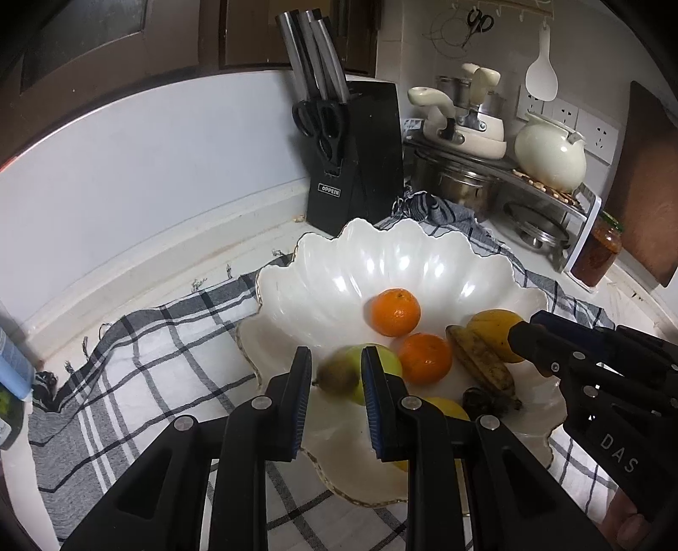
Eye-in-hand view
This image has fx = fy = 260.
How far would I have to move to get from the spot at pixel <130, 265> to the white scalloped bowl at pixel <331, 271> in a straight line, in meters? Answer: Around 0.261 meters, point to point.
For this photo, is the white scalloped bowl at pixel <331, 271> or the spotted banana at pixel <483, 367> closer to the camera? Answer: The spotted banana is the nearer one.
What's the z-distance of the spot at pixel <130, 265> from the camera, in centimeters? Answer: Around 25.9 centimeters.
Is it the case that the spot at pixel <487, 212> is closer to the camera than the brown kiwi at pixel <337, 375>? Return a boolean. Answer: False
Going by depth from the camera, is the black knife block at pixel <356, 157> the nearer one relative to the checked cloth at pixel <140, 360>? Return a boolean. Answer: False
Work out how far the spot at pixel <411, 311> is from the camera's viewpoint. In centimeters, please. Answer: 23.3 centimeters.
